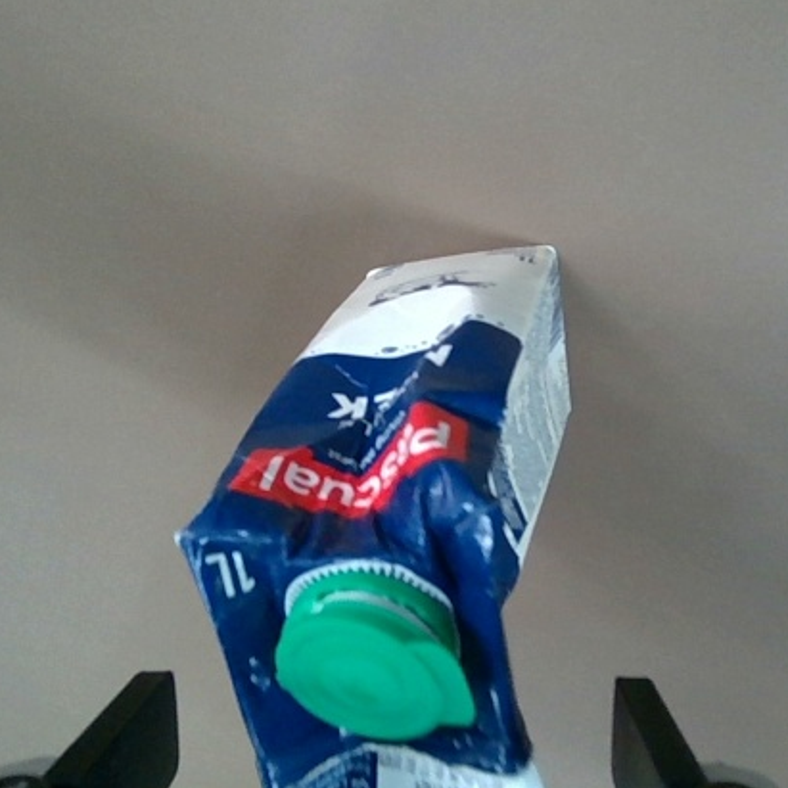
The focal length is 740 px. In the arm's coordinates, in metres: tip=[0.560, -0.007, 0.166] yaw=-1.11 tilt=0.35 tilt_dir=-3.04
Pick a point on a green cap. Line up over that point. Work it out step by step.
Green cap: pixel (367, 650)
Where the gripper would land: (402, 694)
Offset right in the picture ≈ 0.001 m
Offset up in the picture ≈ 0.041 m
Picture right, in the arm's axes = (cos(yaw), sin(yaw)) = (cos(-1.11), sin(-1.11)) = (0.445, -0.896)
Picture up, in the arm's axes = (-sin(yaw), cos(yaw)) = (0.896, 0.445)
Move = offset right × picture right + offset up × picture up = 0.001 × (0.445, -0.896) + 0.041 × (0.896, 0.445) = (0.037, 0.017) m
Goal = tip + move = (0.560, -0.007) + (0.037, 0.017) = (0.597, 0.010) m
Length of the move = √(0.037² + 0.017²) = 0.041 m
Lined up to begin with (within 0.02 m)? 0.041 ≥ 0.02, so no
